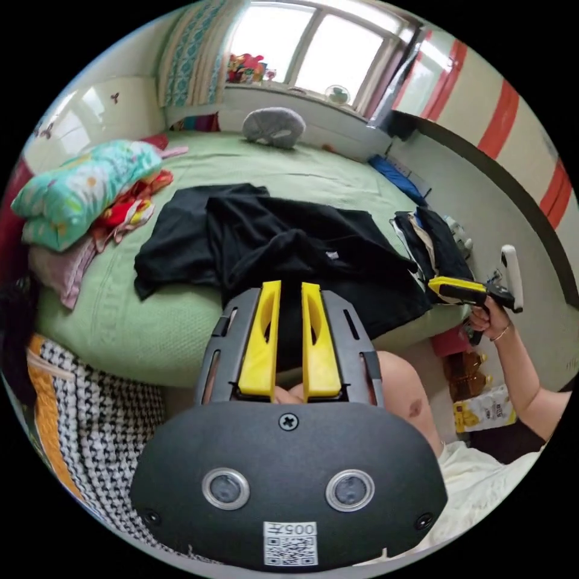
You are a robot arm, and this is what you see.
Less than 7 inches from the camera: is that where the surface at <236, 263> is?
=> No.
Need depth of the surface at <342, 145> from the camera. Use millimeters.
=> Around 1206 millimeters.
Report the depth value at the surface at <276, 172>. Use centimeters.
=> Its depth is about 59.4 centimeters.
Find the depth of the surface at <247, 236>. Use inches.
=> Roughly 12.8 inches from the viewpoint.
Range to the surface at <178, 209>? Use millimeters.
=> The depth is 319 millimeters.
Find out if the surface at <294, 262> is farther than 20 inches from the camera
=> No.
